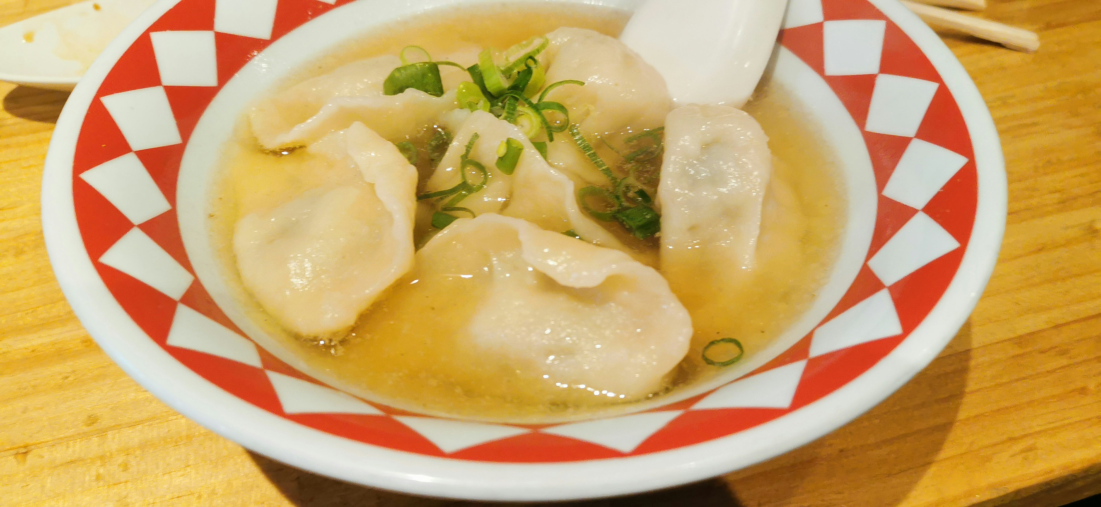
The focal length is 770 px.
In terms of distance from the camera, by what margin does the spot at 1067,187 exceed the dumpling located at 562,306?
Roughly 0.043 metres farther from the camera.
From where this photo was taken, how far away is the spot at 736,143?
0.191 metres or so.
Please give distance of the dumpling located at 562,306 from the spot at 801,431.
roughly 0.062 metres
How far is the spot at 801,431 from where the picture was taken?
About 0.120 metres from the camera.
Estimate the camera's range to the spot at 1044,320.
0.182 metres or so.
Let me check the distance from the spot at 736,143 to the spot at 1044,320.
Close to 0.083 metres.
